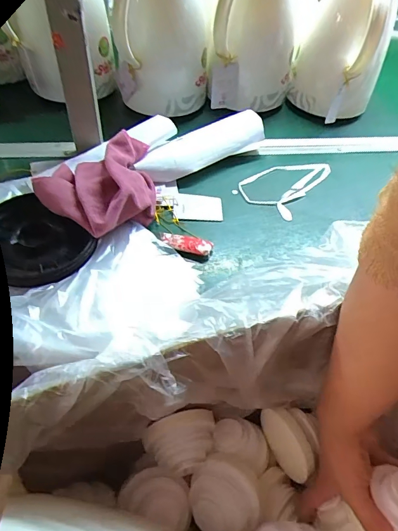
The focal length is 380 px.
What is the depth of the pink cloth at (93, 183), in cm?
50.7
